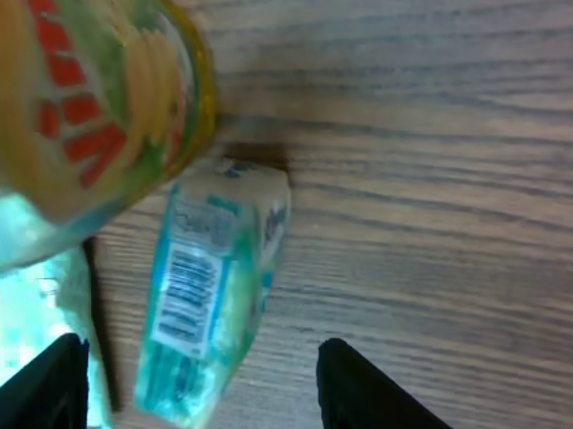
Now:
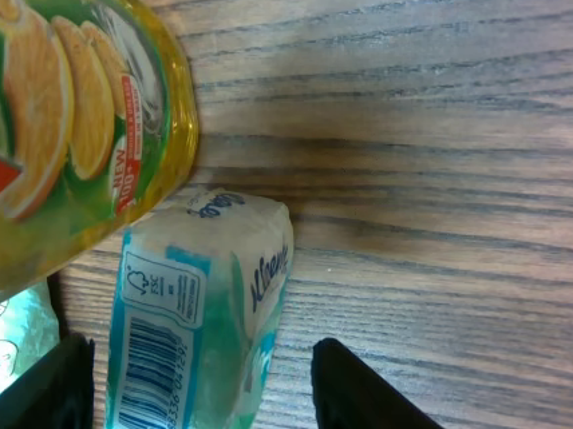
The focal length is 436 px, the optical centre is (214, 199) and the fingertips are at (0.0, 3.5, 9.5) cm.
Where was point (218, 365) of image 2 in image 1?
[239, 285]
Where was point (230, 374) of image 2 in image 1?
[247, 293]
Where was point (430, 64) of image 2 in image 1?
[402, 67]
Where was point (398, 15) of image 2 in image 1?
[380, 26]
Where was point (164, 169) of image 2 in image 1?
[193, 141]
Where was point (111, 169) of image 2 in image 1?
[167, 139]
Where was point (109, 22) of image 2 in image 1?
[164, 26]
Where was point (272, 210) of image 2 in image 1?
[277, 175]
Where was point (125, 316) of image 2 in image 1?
[168, 249]
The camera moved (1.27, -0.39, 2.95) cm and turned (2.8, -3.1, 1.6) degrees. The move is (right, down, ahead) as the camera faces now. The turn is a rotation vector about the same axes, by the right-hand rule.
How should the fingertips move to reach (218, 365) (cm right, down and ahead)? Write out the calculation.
In image 1: (239, 285)
Lens distortion: small
Corrected for the turn = (239, 285) rotated by (-2.8, 3.1, -1.6) degrees = (266, 307)
Parallax in y = 307 - 365 = -58 px
Pixels from centre = 307 - 199 = 108 px
Depth = (focal length · move down - pixels from centre · move ahead) / parallax = (436 · (-0.39) - 108 · 2.95) / (-58) = (-170.04 - 318.6) / (-58) = -488.64 / (-58) = 8.4 cm
Right of the camera = (x - centre x) · depth / focal length = (218 - 214) · 8.4 / 436 = 0.1 cm
Down from the camera = (y - centre y) · depth / focal length = (365 - 199) · 8.4 / 436 = 3.2 cm
Offset = (right, down, depth) - fingertips = (0.1, 3.2, 8.4) - (0.0, 3.5, 9.5) = (0.1, -0.3, -1.1) cm
Would closing now pinch that exact spot? yes
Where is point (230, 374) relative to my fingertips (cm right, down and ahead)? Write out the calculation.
In image 1: (247, 293)
Lens distortion: small
Corrected for the turn = (247, 293) rotated by (-2.8, 3.1, -1.6) degrees = (274, 315)
Parallax in y = 315 - 374 = -59 px
Pixels from centre = 315 - 199 = 116 px
Depth = (focal length · move down - pixels from centre · move ahead) / parallax = (436 · (-0.39) - 116 · 2.95) / (-59) = (-170.04 - 342.2) / (-59) = -512.24 / (-59) = 8.7 cm
Right of the camera = (x - centre x) · depth / focal length = (230 - 214) · 8.7 / 436 = 0.3 cm
Down from the camera = (y - centre y) · depth / focal length = (374 - 199) · 8.7 / 436 = 3.5 cm
Offset = (right, down, depth) - fingertips = (0.3, 3.5, 8.7) - (0.0, 3.5, 9.5) = (0.3, 0.0, -0.8) cm
Would closing now pinch that exact spot? yes
